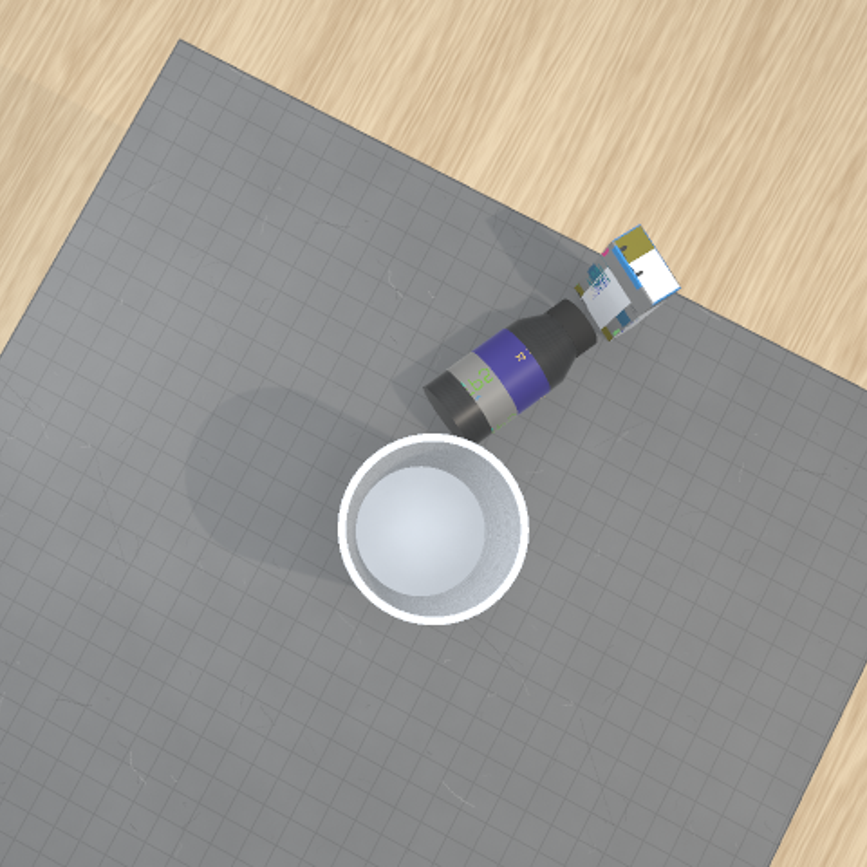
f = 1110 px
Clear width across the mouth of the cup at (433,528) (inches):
3.0 inches
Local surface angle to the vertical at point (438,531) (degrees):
90°
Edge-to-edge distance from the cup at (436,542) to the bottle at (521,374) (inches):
0.4 inches
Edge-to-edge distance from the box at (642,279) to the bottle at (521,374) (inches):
0.5 inches
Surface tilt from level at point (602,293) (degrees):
90°
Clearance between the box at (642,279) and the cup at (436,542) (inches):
4.3 inches
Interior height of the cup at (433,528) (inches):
4.9 inches
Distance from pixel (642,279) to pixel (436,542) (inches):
7.1 inches
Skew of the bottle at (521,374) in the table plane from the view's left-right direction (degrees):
36°
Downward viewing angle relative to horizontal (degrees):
84°
